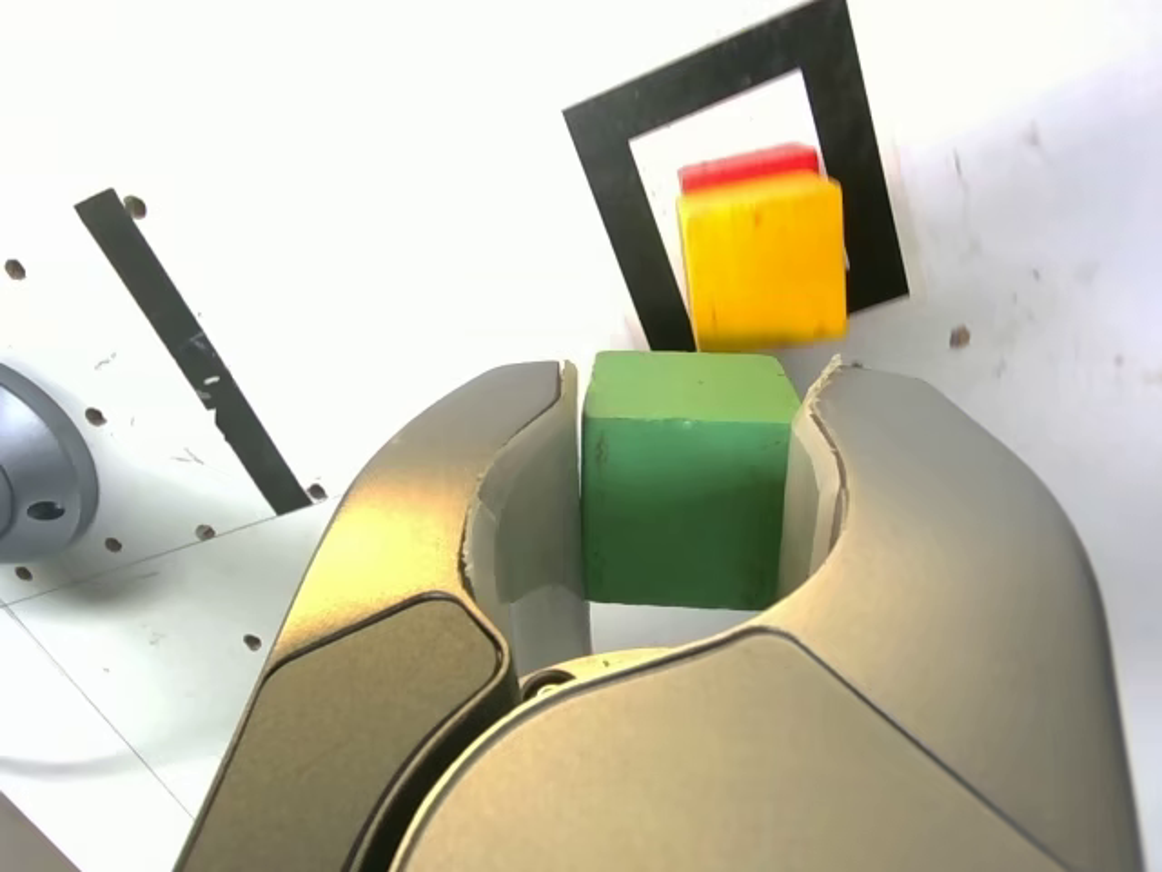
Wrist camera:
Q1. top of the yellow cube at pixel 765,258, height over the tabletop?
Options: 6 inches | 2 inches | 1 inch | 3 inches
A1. 3 inches

